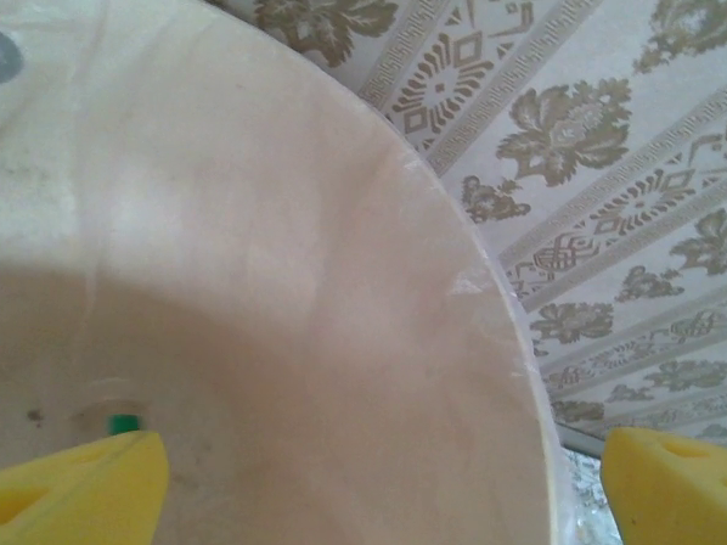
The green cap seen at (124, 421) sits 30.0 cm from the camera.
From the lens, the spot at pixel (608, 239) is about 30.3 cm away.
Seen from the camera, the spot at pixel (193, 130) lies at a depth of 19.6 cm.
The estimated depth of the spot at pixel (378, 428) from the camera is 21.6 cm.
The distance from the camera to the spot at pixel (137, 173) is 21.5 cm.
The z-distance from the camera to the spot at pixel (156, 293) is 28.2 cm.
